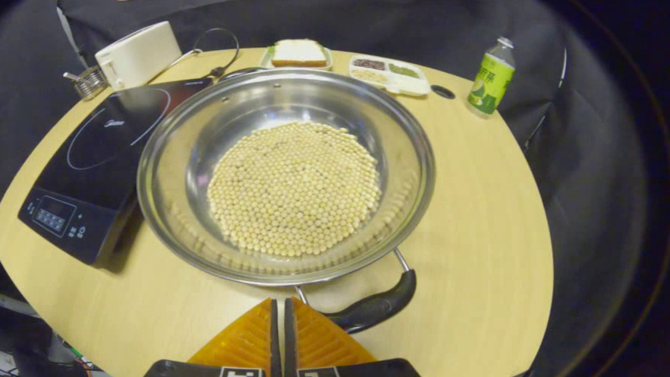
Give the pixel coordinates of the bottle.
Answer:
(489,76)

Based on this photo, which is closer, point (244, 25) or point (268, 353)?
point (268, 353)

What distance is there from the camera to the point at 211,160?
9.18 inches

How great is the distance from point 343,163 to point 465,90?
1.604 ft

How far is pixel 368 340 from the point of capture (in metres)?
0.178

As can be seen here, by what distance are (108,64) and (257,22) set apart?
1.329 feet

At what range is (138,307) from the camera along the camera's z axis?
0.514ft

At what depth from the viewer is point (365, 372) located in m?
0.060

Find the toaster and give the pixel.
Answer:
[139, 53]

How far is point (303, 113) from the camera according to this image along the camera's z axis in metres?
0.265

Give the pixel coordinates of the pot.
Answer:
(287, 175)

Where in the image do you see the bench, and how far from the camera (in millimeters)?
(473, 232), 261 millimeters

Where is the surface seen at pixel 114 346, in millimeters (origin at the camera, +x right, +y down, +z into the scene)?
(-212, 184, 119)

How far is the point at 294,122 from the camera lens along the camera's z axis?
266 millimetres

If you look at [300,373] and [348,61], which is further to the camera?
[348,61]

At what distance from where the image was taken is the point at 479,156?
1.143 ft

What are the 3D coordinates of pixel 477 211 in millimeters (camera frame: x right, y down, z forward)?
(189, 28, 280)

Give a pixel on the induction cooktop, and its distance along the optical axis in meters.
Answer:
(93, 163), 0.197 meters

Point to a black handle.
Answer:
(377, 308)

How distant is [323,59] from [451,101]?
10.93 inches

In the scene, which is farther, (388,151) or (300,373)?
(388,151)

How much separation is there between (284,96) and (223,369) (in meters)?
0.274

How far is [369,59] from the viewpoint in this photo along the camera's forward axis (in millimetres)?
503
